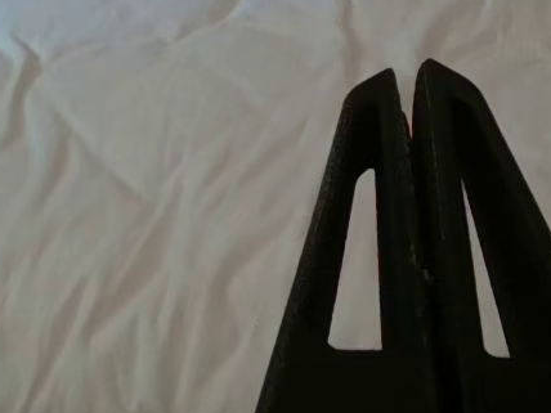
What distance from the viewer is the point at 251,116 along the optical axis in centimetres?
59.1

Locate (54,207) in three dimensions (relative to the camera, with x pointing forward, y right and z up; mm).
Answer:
(551, -141, 1)

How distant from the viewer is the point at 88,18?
68.9cm

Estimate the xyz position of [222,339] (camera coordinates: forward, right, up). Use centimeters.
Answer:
(48.8, -2.9, -7.5)

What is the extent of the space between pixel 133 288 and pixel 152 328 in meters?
0.028

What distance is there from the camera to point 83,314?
19.80 inches

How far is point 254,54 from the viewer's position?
2.101ft

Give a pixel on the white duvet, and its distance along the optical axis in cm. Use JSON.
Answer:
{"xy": [23, 110], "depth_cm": 61.6}

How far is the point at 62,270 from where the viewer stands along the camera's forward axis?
20.41 inches

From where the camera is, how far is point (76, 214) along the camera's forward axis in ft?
1.790

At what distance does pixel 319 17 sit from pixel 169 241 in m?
0.248

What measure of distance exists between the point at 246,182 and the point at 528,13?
11.20 inches

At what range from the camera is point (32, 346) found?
49.9cm

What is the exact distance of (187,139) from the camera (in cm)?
58.1

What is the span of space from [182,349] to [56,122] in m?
0.211
